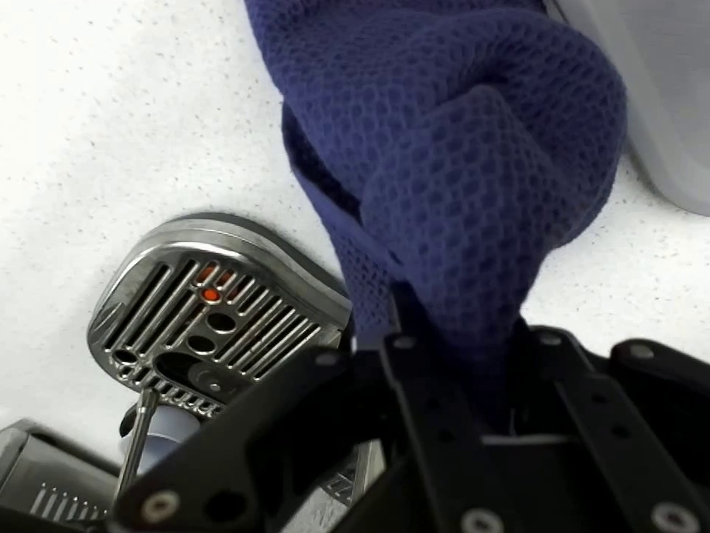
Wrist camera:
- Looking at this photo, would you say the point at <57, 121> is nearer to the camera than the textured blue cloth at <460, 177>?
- No.
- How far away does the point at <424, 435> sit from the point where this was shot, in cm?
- 9.0 centimeters.
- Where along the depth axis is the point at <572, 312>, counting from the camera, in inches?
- 14.3 inches.
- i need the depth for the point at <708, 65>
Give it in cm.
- 25.0 centimeters.
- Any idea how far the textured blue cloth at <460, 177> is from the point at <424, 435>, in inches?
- 2.5 inches.
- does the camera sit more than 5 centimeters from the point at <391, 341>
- Yes.
